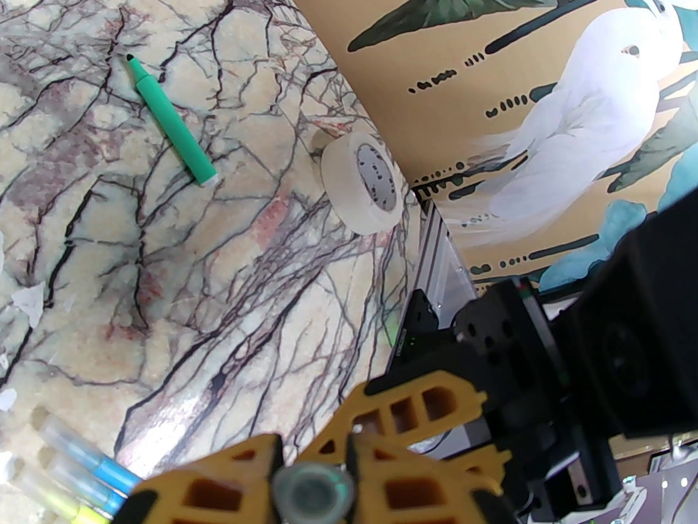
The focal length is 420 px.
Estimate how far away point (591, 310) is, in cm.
7.6
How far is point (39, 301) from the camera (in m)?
0.19
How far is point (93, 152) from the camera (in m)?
0.24
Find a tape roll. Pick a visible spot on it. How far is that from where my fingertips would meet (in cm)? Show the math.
Where the fingertips would meet: pixel (293, 435), depth ≈ 9.2 cm
Tape roll: pixel (360, 182), depth ≈ 42.8 cm
Forward = object depth - fingertip depth = 42.8 - 9.2 = 33.6 cm
Right of the fingertips ≈ 5.2 cm
Down from the fingertips ≈ -10.8 cm
Straight-line distance = √(forward² + right² + down²) = √(33.6² + 5.2² + (-10.8)²) = 35.7 cm
